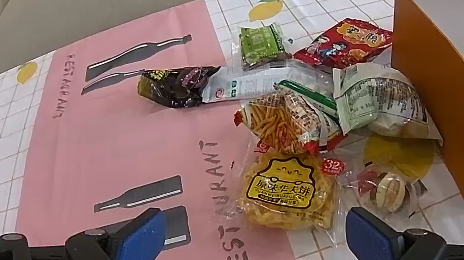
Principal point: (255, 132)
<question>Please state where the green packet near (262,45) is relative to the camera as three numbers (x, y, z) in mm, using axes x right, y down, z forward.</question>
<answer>(9, -97, 454)</answer>
